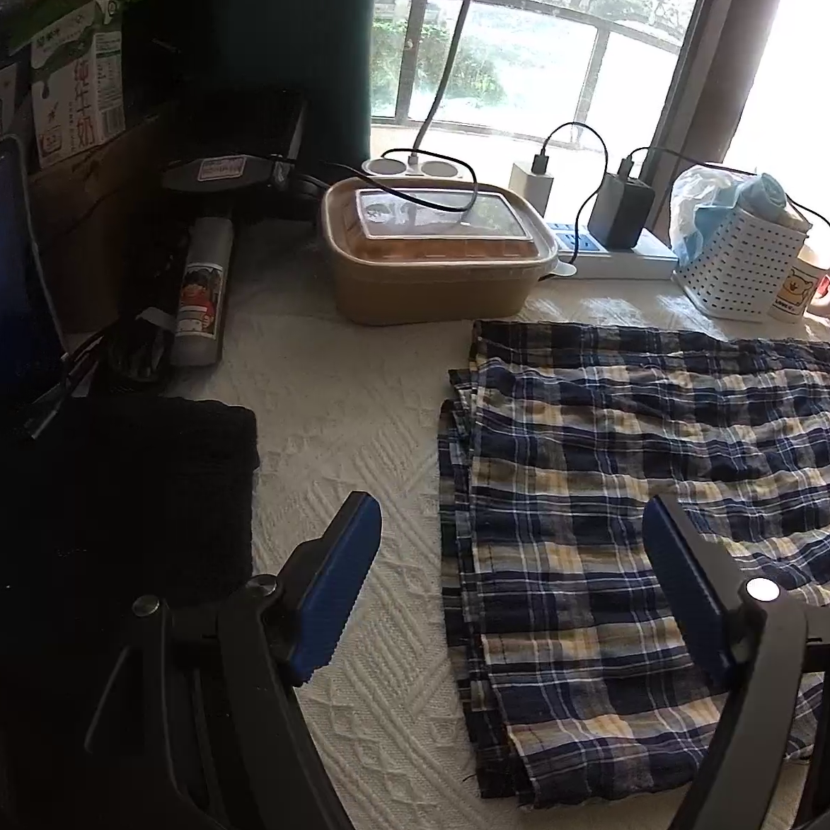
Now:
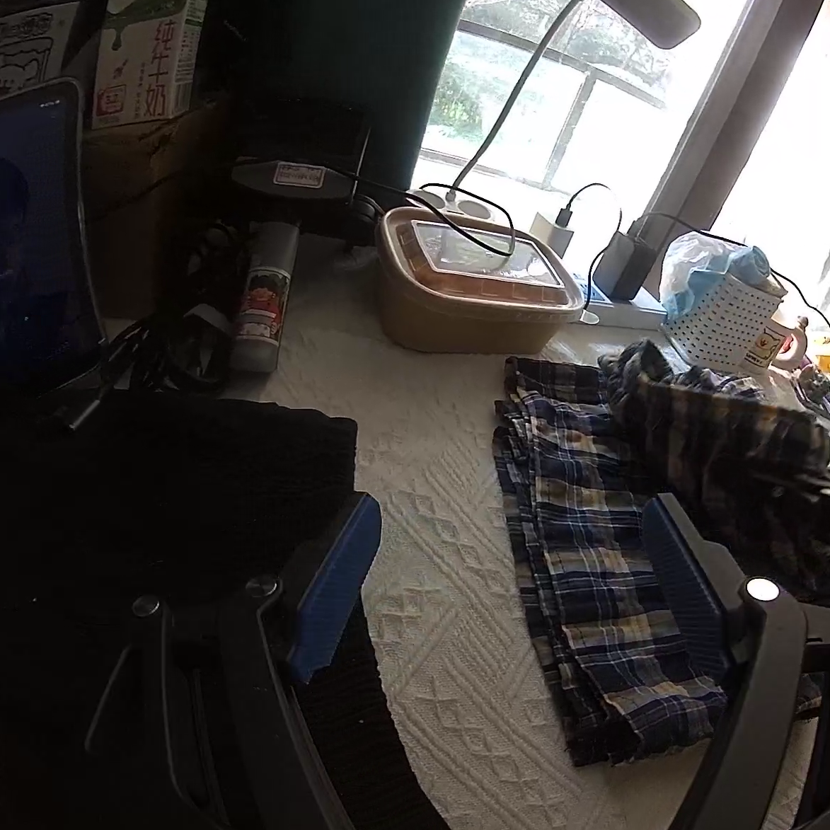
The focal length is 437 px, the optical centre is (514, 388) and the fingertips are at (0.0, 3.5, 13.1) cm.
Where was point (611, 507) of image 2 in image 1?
[573, 492]
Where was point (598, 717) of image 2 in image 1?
[503, 751]
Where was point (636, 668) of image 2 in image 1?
[572, 694]
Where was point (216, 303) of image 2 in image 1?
[163, 304]
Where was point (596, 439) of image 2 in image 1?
[565, 408]
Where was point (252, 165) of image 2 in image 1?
[180, 167]
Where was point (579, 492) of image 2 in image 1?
[532, 474]
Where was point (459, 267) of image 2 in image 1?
[404, 230]
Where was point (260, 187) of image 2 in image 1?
[186, 188]
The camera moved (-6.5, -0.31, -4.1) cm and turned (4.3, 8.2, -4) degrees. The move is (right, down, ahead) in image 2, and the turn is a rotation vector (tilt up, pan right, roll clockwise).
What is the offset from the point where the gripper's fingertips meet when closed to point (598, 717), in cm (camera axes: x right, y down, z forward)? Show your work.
In image 1: (503, 751)
Lens distortion: too large to triangulate
Estimated depth ≈ 14.7 cm
Right of the camera ≈ 3.6 cm
Down from the camera ≈ 14.3 cm
From the fingertips = (right, down, depth) - fingertips = (3.6, 14.3, 14.7) - (0.0, 3.5, 13.1) = (3.6, 10.8, 1.6) cm
If I closed now, would that point be between the fingertips? no
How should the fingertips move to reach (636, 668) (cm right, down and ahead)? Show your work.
In image 1: (572, 694)
Lens distortion: too large to triangulate
Estimated depth ≈ 17.6 cm
Right of the camera ≈ 6.0 cm
Down from the camera ≈ 13.7 cm
From the fingertips = (right, down, depth) - fingertips = (6.0, 13.7, 17.6) - (0.0, 3.5, 13.1) = (6.0, 10.2, 4.5) cm
If I closed now, would that point be between the fingertips? no
